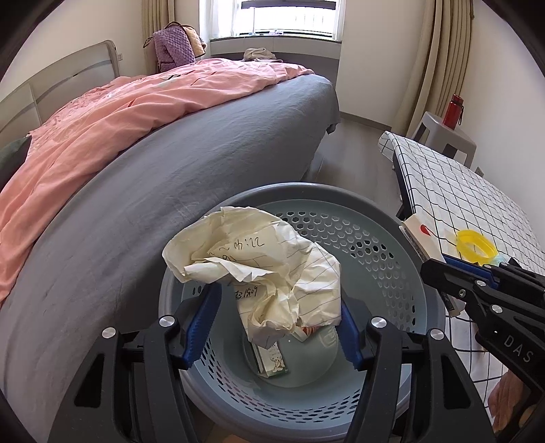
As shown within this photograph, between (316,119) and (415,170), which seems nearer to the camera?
(415,170)

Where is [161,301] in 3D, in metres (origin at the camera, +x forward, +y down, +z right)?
(0.147, 0.056, -0.091)

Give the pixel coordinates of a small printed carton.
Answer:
[273,358]

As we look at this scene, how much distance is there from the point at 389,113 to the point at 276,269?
2.035m

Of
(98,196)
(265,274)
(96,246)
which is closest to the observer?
(265,274)

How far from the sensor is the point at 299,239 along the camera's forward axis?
0.108m

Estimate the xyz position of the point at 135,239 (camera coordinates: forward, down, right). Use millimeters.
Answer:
(182, 7, -143)

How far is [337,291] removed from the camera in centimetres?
9.2

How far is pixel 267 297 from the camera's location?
0.095m

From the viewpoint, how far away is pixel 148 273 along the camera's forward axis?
7.00 inches

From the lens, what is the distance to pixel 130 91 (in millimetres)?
461

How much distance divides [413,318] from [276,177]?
34.7 centimetres

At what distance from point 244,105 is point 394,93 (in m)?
1.705

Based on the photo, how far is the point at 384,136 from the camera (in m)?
0.459

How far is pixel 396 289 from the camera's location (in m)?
0.213

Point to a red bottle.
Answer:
(453, 111)

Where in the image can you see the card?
(414,228)

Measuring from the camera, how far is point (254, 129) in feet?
1.137

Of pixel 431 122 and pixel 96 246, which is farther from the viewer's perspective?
pixel 431 122

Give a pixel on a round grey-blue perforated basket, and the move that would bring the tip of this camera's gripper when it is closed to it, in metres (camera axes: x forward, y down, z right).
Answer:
(385, 239), offset (0.093, -0.027, 0.133)

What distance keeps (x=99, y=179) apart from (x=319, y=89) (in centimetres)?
79.9
